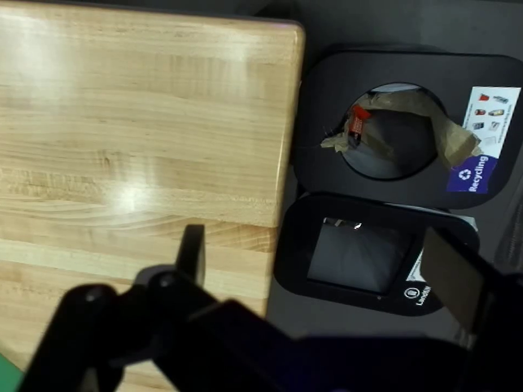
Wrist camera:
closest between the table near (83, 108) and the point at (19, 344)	table near (83, 108)
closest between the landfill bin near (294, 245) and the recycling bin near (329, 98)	recycling bin
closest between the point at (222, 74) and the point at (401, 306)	point at (222, 74)
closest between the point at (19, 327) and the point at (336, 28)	point at (19, 327)
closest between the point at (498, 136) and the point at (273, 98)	point at (273, 98)
